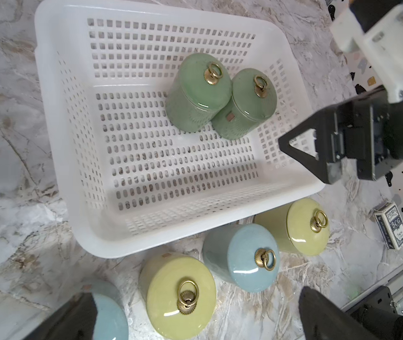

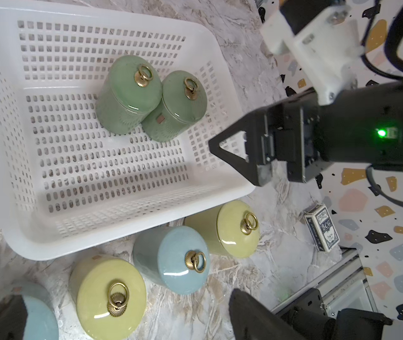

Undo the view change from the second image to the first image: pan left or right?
Right.
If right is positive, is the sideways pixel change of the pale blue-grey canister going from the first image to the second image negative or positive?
Negative.
